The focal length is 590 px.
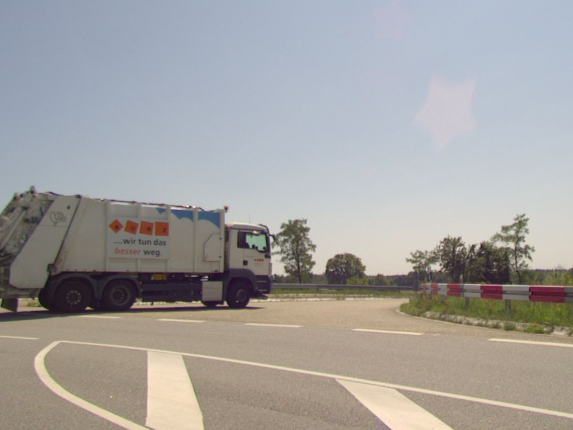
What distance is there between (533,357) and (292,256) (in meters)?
45.8

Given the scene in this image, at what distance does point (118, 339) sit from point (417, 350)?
600 centimetres

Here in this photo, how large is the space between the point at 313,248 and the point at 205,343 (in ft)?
132

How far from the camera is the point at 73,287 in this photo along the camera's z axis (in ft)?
59.4

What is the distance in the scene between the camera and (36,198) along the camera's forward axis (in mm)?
17885

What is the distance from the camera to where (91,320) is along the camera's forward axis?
1605cm

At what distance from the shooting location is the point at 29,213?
17617mm

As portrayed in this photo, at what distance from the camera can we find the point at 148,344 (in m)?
10.8

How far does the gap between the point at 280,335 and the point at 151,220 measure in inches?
375

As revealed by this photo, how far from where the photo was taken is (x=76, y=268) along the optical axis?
59.8 feet

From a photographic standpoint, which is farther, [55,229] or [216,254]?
[216,254]

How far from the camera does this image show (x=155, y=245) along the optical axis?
64.1 feet

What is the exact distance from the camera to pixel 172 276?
20.4 metres

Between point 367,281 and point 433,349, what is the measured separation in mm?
45216

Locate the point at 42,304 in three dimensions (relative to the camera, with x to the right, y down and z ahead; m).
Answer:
(-6.94, 2.54, 17.65)

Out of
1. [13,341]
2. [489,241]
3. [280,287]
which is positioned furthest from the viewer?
[489,241]

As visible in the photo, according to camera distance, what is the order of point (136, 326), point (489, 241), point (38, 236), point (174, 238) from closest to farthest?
point (136, 326)
point (38, 236)
point (174, 238)
point (489, 241)

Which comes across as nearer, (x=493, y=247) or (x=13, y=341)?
(x=13, y=341)

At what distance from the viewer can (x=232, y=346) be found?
32.0 ft

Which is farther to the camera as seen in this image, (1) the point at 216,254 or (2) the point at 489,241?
(2) the point at 489,241

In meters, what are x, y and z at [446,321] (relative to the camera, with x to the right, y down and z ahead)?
(3.92, 2.52, 13.98)

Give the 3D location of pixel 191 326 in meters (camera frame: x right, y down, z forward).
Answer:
(-2.12, 2.46, 13.52)

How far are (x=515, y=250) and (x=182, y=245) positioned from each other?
51492mm
